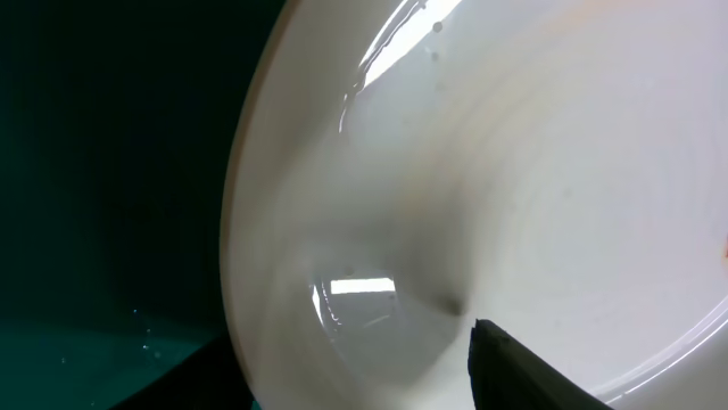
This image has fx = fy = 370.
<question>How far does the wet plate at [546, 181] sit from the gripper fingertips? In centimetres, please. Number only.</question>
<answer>6.5</answer>
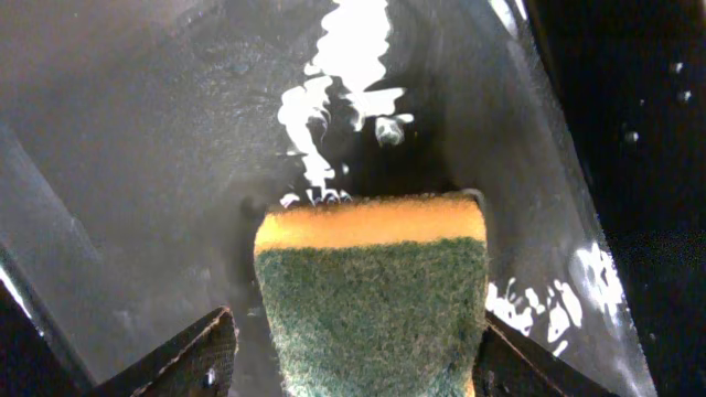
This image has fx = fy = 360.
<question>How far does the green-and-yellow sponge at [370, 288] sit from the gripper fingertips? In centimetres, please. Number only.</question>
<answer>2.0</answer>
